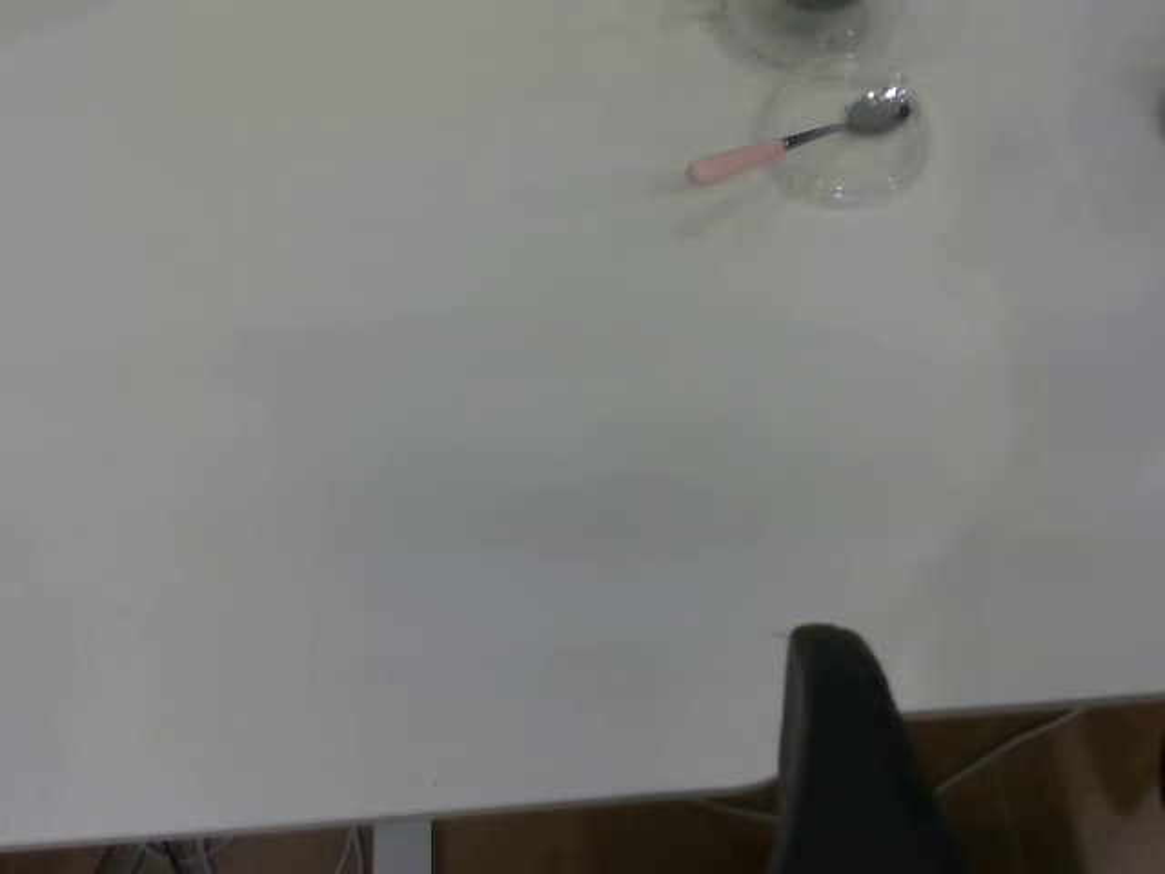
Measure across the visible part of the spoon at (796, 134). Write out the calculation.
True size: about 12.3 cm
Endpoints: (689, 166), (909, 102)
Size in pixels = sqrt((909 - 689)^2 + (166 - 102)^2) = 229 px
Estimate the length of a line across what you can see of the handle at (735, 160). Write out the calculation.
True size: about 5.3 cm
Endpoints: (687, 177), (783, 145)
Size in pixels = sqrt((783 - 687)^2 + (177 - 145)^2) = 101 px
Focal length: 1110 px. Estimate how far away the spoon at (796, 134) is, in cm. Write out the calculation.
Distance = focal length * true size / size in pixels = 1110 * 12.3 / 229 = 59.6 cm
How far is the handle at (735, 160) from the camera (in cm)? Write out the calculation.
Distance = focal length * true size / size in pixels = 1110 * 5.3 / 101 = 58.2 cm
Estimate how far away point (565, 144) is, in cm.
58.3
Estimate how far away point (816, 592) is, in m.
0.47
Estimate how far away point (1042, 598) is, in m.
0.47
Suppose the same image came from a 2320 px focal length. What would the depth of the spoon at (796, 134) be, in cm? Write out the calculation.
Distance = focal length * true size / size in pixels = 2320 * 12.3 / 229 = 124.6 cm
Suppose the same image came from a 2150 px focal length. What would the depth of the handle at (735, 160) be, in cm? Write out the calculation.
Distance = focal length * true size / size in pixels = 2150 * 5.3 / 101 = 112.8 cm
